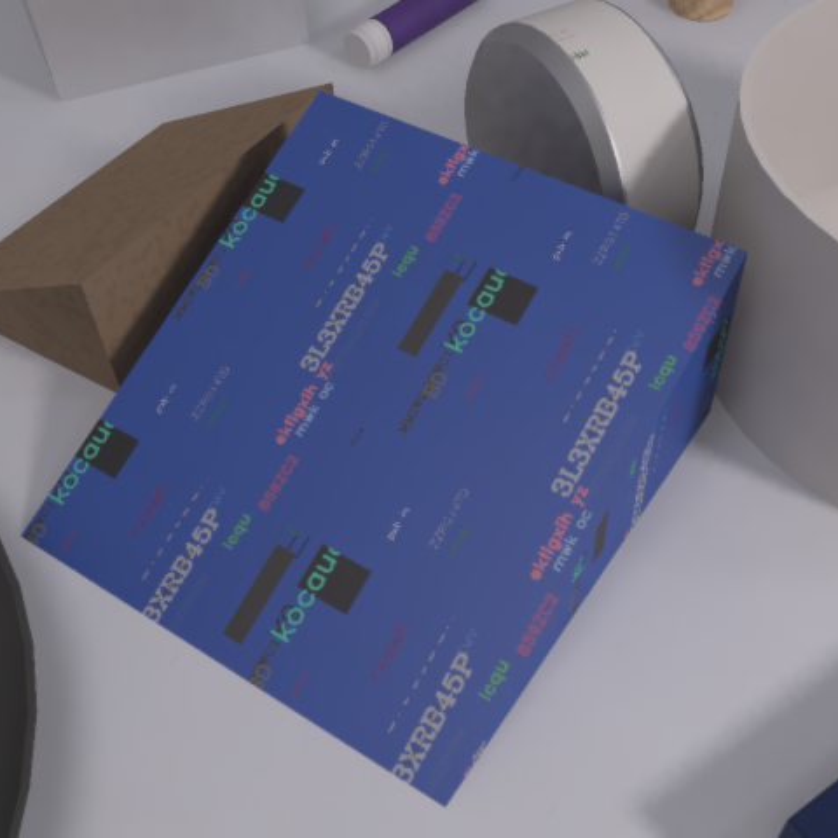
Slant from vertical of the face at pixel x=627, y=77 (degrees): 60
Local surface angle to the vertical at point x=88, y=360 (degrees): 0
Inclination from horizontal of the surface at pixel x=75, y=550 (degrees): 24
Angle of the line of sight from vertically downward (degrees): 41
